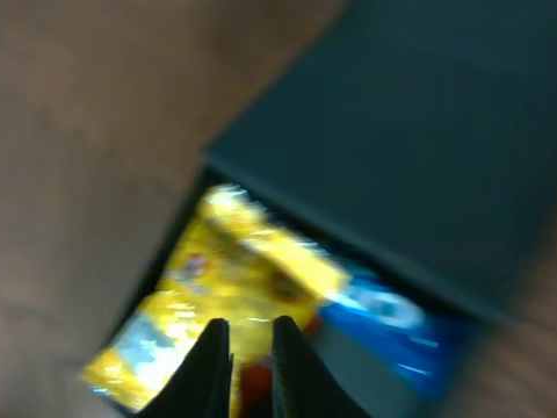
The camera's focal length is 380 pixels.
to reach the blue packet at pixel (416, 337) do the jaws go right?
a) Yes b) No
a
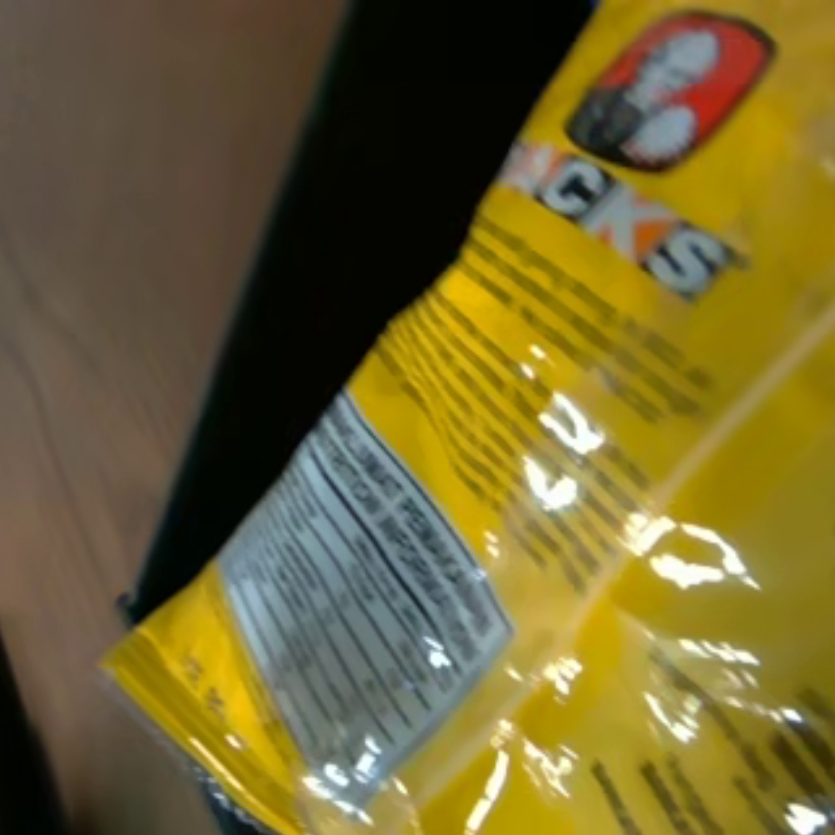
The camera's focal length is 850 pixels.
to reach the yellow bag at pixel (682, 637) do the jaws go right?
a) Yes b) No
a
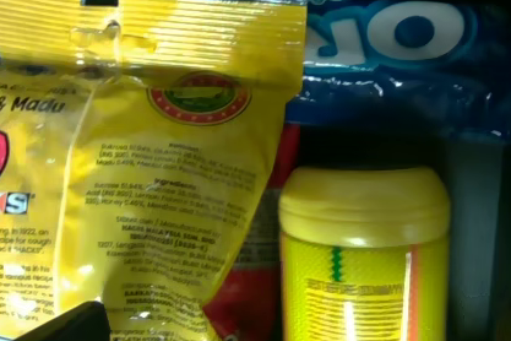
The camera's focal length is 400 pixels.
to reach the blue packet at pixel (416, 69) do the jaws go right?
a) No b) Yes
b
